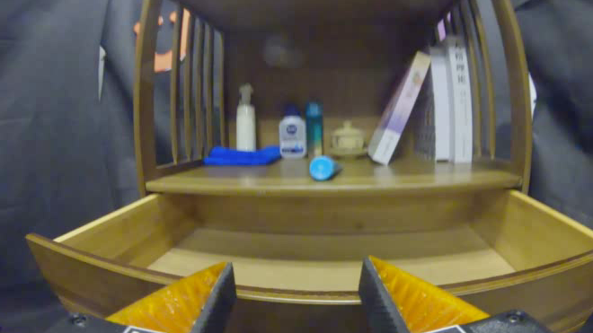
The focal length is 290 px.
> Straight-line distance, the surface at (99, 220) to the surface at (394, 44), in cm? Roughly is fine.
about 72 cm
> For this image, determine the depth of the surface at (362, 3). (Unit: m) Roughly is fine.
about 0.51 m
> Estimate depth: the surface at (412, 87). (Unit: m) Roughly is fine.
about 0.47 m
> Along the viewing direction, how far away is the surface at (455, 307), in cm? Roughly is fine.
about 9 cm
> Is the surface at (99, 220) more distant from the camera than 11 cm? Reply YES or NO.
YES
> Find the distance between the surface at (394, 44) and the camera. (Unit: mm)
about 622 mm
